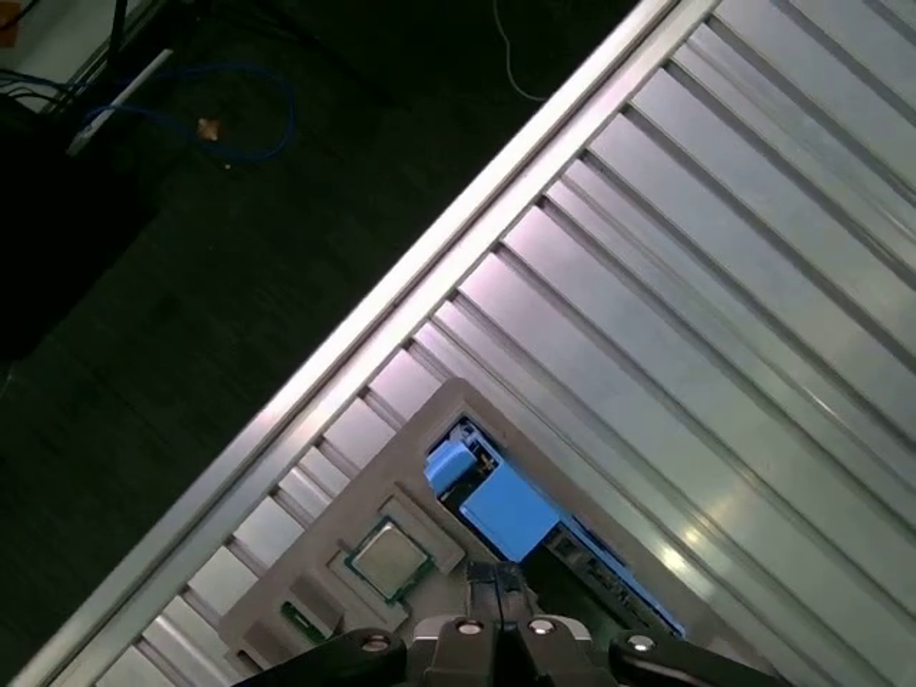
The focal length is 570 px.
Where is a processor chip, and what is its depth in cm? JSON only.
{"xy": [390, 558], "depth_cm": 31.5}
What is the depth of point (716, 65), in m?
0.35
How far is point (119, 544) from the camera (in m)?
1.13
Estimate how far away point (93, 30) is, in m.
1.06
